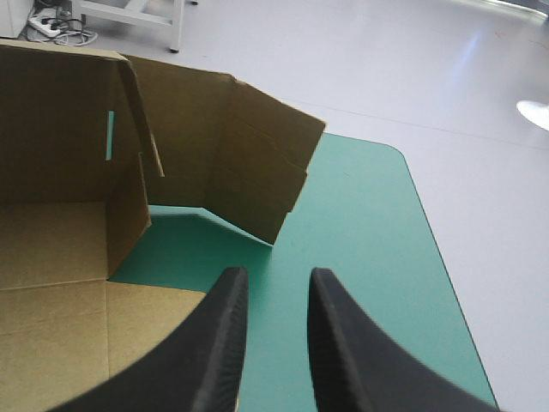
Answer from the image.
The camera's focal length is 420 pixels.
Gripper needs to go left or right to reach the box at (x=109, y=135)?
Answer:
Left.
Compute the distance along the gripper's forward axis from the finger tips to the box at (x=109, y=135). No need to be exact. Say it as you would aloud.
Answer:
Twenty-nine centimetres.
